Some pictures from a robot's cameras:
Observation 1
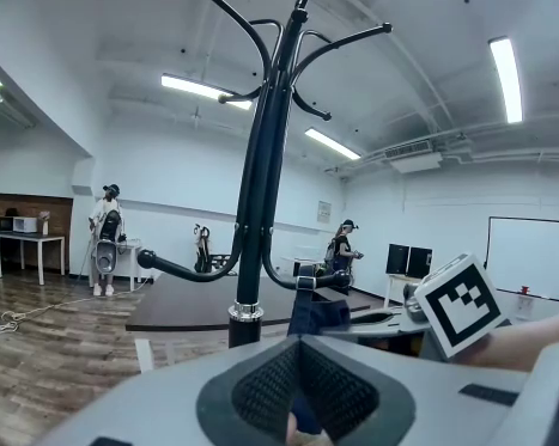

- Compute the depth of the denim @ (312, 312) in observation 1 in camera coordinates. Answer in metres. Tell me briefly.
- I'd say 0.20 metres.
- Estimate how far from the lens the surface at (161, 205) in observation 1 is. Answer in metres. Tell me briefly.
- Around 2.96 metres.
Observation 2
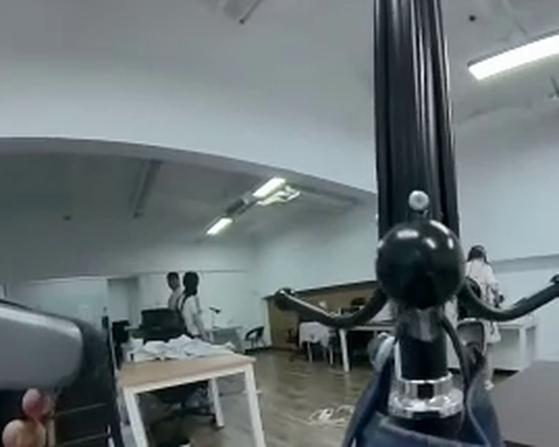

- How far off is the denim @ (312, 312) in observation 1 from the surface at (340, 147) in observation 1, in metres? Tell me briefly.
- Approximately 3.11 metres.
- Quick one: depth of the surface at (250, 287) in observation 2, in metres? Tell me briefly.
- Depth: 6.53 metres.
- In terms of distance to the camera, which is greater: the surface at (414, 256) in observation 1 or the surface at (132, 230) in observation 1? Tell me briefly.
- The surface at (132, 230) in observation 1 is the farther one.
